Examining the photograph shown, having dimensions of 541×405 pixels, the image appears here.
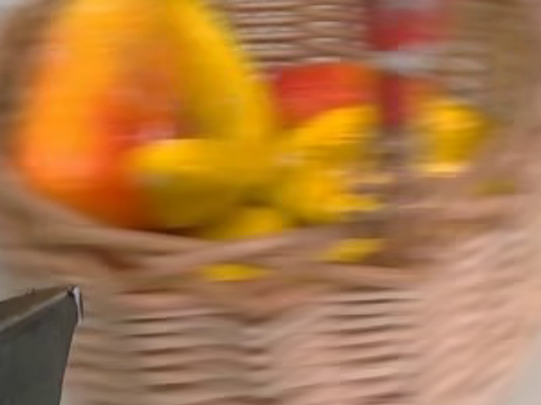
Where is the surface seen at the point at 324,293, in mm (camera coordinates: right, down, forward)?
(11, 19, 147)

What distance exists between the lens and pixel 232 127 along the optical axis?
239 mm

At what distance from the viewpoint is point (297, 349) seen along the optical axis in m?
0.156

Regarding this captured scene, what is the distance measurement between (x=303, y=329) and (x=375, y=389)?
3.0 cm

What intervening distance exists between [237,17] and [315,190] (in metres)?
0.108

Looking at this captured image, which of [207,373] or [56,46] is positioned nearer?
[207,373]

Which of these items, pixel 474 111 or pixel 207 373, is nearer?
pixel 207 373

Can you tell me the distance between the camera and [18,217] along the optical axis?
17.8 centimetres

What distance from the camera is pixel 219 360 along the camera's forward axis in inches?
6.25

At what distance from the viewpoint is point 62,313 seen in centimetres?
9.6

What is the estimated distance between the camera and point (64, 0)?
251mm

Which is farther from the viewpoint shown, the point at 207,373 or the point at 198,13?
the point at 198,13

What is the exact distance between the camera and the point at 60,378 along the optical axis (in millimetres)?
96

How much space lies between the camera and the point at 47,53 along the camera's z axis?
0.784 feet

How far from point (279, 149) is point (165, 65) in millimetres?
49

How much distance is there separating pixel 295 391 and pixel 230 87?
0.120 metres

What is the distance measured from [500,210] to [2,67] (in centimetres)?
15.9

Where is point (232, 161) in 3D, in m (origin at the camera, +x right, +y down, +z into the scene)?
(-0.012, -0.013, 0.228)

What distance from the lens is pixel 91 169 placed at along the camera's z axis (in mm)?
213

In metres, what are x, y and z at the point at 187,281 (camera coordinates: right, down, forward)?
(-0.017, 0.017, 0.149)
